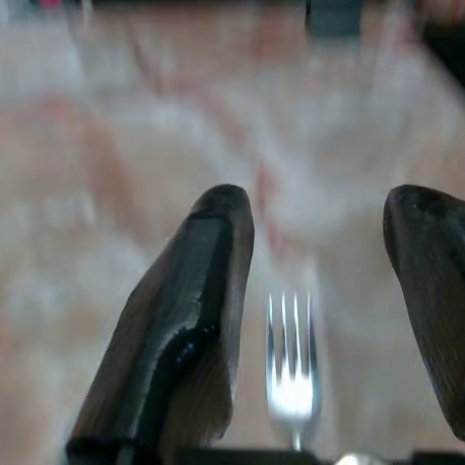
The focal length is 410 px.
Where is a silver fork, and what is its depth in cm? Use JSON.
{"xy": [293, 391], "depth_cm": 16.6}
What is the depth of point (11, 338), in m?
0.191
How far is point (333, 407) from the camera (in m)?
0.161
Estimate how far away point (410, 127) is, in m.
0.356
